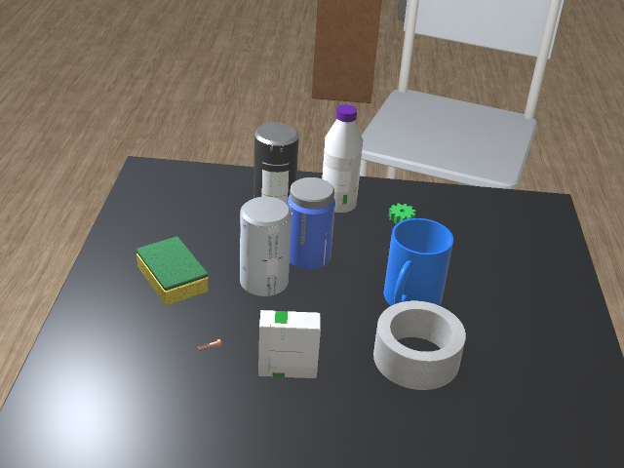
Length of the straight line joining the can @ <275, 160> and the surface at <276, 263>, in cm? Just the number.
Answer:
20.3
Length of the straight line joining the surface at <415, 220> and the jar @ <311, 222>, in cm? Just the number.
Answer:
13.9
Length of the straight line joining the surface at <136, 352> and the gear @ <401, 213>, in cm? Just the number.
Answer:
46.8
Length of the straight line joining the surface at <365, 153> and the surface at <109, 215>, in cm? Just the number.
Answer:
107.0
